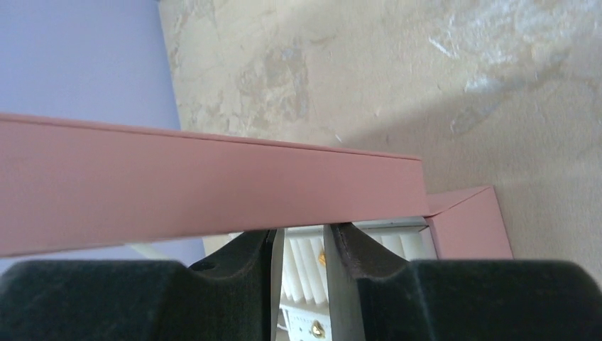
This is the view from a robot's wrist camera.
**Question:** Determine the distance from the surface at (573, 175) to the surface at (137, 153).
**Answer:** 20.2 centimeters

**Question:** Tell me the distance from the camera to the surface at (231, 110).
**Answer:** 43.4 centimeters

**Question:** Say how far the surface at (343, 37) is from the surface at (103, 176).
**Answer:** 24.1 centimeters

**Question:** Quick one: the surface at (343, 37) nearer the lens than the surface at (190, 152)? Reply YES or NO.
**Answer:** NO

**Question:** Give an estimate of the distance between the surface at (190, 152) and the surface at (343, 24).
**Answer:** 22.8 centimeters

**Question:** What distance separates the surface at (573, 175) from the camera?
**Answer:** 16.1 centimeters

